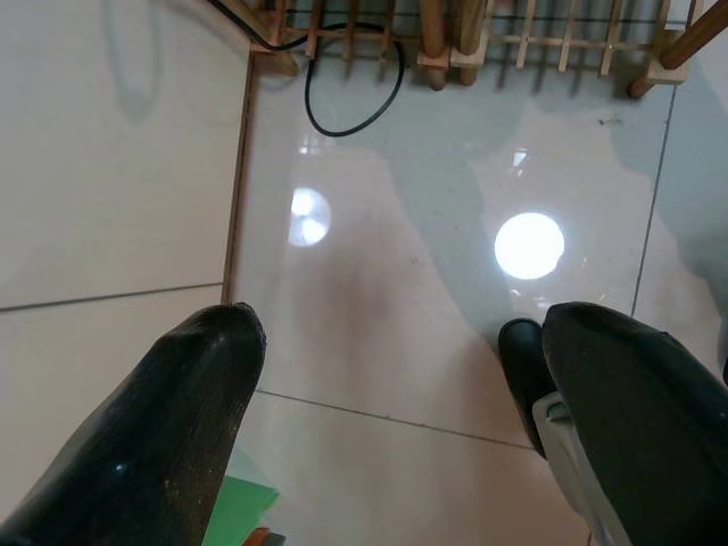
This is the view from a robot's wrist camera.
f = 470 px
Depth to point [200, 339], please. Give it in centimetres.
Around 7.4 centimetres.
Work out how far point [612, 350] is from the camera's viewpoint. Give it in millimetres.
Around 75 millimetres.
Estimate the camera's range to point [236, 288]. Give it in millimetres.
Around 727 millimetres.
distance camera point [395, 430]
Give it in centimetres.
Around 68.8 centimetres.
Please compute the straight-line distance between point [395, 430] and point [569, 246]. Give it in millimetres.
Around 361 millimetres.
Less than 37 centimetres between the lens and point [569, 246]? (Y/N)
N.
